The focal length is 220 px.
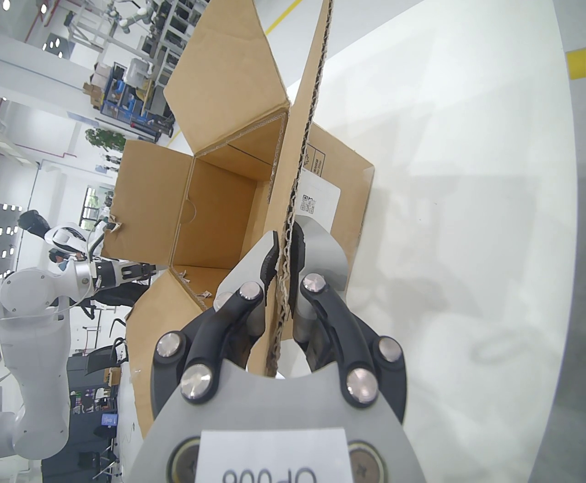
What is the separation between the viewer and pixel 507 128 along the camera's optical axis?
18.9 centimetres

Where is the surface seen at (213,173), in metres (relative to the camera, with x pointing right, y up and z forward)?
(-0.138, 0.118, 0.431)

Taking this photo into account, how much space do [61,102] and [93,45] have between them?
144.5 centimetres

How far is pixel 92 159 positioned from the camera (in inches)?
205.76

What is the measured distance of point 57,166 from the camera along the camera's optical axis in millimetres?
4907

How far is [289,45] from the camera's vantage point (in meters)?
1.721

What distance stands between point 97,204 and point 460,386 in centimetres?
718.8

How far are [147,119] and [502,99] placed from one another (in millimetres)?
6219

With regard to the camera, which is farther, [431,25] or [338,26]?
[338,26]

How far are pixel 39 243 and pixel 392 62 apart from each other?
6940mm

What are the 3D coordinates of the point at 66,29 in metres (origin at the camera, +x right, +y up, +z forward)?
(-4.471, 4.253, 3.928)

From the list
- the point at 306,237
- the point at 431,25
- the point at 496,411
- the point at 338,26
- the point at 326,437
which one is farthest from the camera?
the point at 338,26

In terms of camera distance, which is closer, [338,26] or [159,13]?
[338,26]

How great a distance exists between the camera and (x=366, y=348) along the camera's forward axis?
0.064m

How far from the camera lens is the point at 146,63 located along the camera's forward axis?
4215 millimetres

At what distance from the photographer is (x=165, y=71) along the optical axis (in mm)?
4266

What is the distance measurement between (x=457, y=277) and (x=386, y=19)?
1446mm

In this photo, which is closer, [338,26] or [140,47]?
[338,26]

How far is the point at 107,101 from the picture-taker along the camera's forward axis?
4.566 meters

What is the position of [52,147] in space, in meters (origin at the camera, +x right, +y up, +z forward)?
(-5.372, 2.024, 4.780)

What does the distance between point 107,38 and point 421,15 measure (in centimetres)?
632.8

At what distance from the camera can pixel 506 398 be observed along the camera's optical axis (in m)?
0.163

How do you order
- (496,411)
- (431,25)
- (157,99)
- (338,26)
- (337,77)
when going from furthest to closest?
(157,99) → (338,26) → (337,77) → (431,25) → (496,411)
